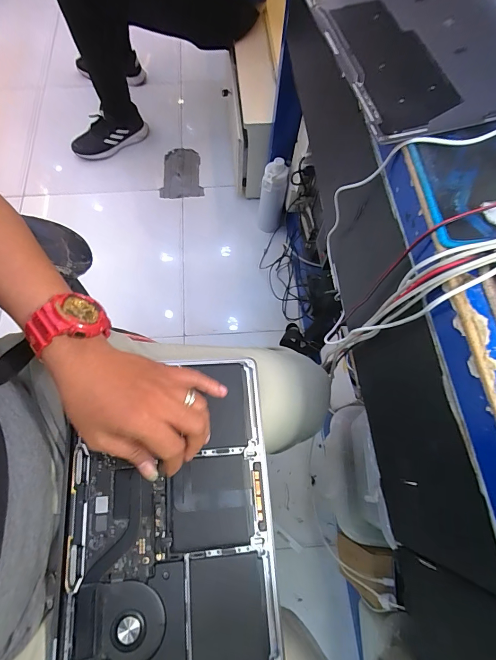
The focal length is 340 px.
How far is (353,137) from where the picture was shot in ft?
2.563

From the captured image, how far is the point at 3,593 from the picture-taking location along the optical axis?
265mm

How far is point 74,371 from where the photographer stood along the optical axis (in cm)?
27.9

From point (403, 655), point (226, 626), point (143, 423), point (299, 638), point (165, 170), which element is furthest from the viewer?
point (165, 170)

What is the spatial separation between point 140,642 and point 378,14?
2.337 feet

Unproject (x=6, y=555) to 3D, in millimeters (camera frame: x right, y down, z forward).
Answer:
(-205, 191, 272)

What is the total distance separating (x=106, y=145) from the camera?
1330mm

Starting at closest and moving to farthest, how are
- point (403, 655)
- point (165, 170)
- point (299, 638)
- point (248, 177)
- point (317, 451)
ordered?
point (299, 638) → point (403, 655) → point (317, 451) → point (248, 177) → point (165, 170)

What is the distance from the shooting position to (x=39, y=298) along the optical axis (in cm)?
29.4

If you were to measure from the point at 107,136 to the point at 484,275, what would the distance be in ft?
4.820

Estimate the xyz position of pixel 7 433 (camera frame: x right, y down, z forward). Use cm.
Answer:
(-22.5, 9.7, 30.1)

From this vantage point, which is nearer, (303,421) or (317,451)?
(303,421)

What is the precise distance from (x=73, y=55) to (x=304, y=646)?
7.205ft

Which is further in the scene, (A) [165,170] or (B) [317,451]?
(A) [165,170]

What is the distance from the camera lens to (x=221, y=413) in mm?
384

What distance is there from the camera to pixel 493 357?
0.820 ft

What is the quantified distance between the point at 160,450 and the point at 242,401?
0.426ft

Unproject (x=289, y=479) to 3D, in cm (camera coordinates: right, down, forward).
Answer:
(11.4, 42.4, 95.3)

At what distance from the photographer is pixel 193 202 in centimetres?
134.8

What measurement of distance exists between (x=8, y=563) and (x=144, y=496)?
12.0 cm

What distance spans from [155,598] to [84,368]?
232 mm

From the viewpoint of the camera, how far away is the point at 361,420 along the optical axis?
0.634 metres

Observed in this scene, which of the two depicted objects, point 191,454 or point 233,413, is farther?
point 233,413
